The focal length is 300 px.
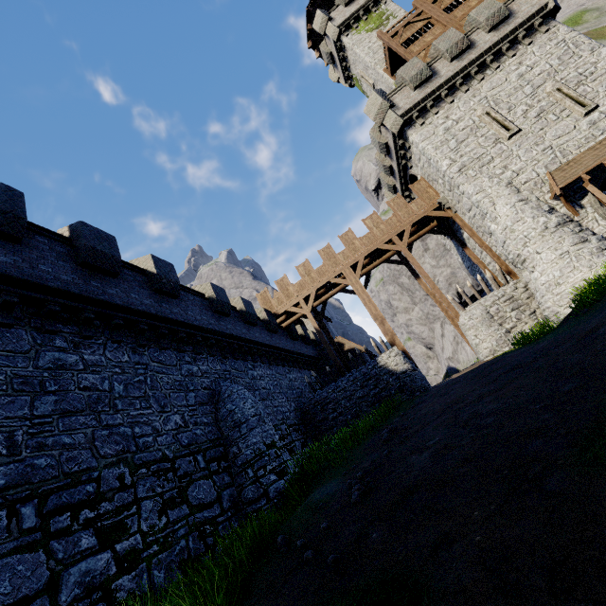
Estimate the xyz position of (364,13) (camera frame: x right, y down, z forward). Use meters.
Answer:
(5.47, -25.91, 27.14)

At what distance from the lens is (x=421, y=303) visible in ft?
175

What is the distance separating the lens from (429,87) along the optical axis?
62.0ft

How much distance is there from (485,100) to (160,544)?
82.5 ft

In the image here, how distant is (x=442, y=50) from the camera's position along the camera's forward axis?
18672 mm

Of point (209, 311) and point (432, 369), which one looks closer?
point (209, 311)

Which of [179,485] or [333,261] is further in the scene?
[333,261]

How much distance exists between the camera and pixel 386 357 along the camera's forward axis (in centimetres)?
1864

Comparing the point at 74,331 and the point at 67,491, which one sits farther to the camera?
the point at 74,331

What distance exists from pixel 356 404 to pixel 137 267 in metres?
13.9

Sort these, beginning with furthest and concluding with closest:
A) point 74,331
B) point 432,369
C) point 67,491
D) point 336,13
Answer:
1. point 432,369
2. point 336,13
3. point 74,331
4. point 67,491

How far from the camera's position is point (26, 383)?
7.25 m

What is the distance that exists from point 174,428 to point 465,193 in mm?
18589

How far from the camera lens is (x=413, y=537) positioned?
389 centimetres

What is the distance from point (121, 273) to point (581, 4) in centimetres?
7170

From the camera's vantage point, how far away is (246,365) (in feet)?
56.3

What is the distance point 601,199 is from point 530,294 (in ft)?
17.4

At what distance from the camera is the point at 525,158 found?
16.2 metres

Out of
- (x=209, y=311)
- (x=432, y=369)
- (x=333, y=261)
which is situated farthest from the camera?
(x=432, y=369)

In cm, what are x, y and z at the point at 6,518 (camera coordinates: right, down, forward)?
(-557, 404, 568)

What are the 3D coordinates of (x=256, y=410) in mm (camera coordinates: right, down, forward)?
(-1978, 4536, 12789)

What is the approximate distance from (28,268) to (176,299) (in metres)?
5.86

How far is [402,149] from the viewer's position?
69.5 feet
